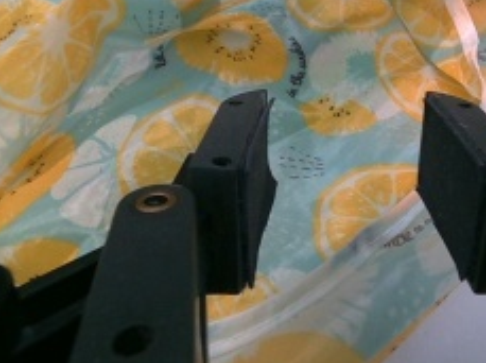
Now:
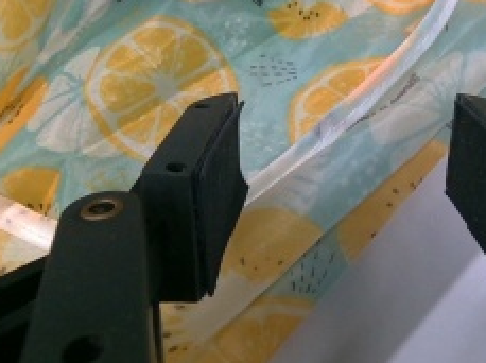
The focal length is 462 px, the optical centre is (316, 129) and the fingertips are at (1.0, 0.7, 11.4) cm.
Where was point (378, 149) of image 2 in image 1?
[425, 279]
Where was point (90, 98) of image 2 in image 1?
[121, 172]
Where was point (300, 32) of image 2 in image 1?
[329, 129]
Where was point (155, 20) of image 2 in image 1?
[196, 97]
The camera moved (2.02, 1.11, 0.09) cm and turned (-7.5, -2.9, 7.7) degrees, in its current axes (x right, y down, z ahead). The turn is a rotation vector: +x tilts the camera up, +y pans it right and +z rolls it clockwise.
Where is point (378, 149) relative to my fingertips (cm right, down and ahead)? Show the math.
Match in image 1: (425, 279)
Lens distortion: small
Without the rotation = (425, 279) rotated by (7.5, 2.9, -7.7) degrees = (461, 199)
Shift in x = 461 - 378 = 83 px
Pixels from centre = 461 - 316 = 145 px
Depth = (focal length × move right - pixels from centre × move ahead) / shift = (462 × 2.02 - 145 × 0.09) / 83 = (933.24 - 13.05) / 83 = 920.19 / 83 = 11.1 cm
Right of the camera = (x - centre x) × depth / focal length = (378 - 316) × 11.1 / 462 = 1.5 cm
Down from the camera = (y - centre y) × depth / focal length = (149 - 129) × 11.1 / 462 = 0.5 cm
From the fingertips = (right, down, depth) - fingertips = (1.5, 0.5, 11.1) - (1.0, 0.7, 11.4) = (0.5, -0.2, -0.3) cm
Is that point where the fingertips would close? yes
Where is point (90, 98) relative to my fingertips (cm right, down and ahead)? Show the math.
Match in image 1: (121, 172)
Lens distortion: small
Without the rotation = (121, 172) rotated by (7.5, 2.9, -7.7) degrees = (152, 135)
Shift in x = 152 - 90 = 62 px
Pixels from centre = 152 - 316 = -164 px
Depth = (focal length × move right - pixels from centre × move ahead) / shift = (462 × 2.02 - (-164) × 0.09) / 62 = (933.24 - (-14.76)) / 62 = 948 / 62 = 15.3 cm
Right of the camera = (x - centre x) × depth / focal length = (90 - 316) × 15.3 / 462 = -7.5 cm
Down from the camera = (y - centre y) × depth / focal length = (98 - 129) × 15.3 / 462 = -1.0 cm
From the fingertips = (right, down, depth) - fingertips = (-7.5, -1.0, 15.3) - (1.0, 0.7, 11.4) = (-8.5, -1.7, 3.9) cm
Is that point where the fingertips would close? no
